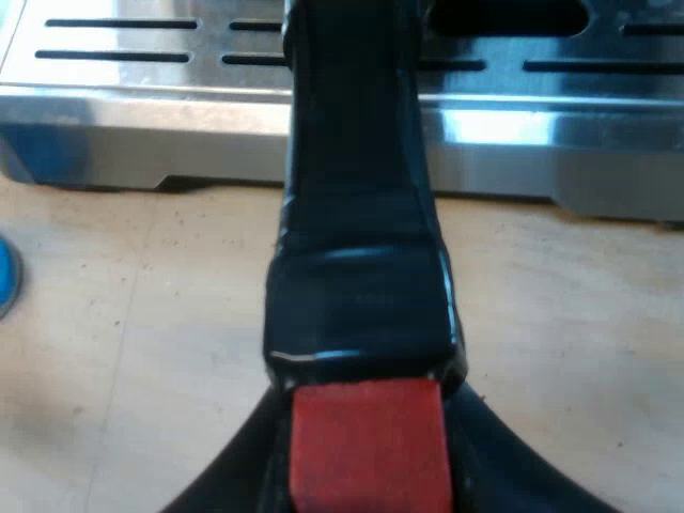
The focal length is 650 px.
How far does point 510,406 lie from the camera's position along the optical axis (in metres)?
0.24

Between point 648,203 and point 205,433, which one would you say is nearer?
point 648,203

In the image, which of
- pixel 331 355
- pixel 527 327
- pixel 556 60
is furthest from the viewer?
pixel 527 327

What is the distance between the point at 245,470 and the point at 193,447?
0.19 m

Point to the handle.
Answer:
(357, 214)

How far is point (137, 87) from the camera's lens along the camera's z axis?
25.0 centimetres

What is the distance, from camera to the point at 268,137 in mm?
241

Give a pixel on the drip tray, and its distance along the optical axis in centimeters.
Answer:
[161, 64], 25.2 centimeters

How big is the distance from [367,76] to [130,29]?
0.622ft

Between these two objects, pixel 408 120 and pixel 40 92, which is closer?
pixel 408 120

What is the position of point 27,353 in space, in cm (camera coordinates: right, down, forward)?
(-13.8, 3.6, 28.0)

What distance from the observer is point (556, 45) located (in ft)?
0.75

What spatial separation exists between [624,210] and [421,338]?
18.4 cm

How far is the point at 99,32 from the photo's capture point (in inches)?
10.33

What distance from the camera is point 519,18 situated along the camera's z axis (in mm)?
238

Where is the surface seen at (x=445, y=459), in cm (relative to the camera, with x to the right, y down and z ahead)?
(1.1, 2.3, 7.9)

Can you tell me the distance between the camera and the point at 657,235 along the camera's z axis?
258 mm

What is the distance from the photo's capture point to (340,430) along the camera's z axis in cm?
8.1

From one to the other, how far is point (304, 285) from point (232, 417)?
0.601 feet
